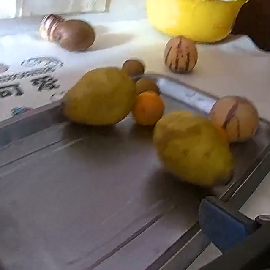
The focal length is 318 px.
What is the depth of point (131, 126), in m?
0.311
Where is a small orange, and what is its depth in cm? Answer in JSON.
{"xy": [148, 106], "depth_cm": 29.9}
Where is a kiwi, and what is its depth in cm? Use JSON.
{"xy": [75, 34], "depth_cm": 45.4}
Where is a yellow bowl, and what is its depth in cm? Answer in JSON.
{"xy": [192, 12], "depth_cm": 48.9}
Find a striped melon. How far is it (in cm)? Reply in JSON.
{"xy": [235, 117], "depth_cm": 27.4}
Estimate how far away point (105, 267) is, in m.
0.179
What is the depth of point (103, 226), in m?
0.208
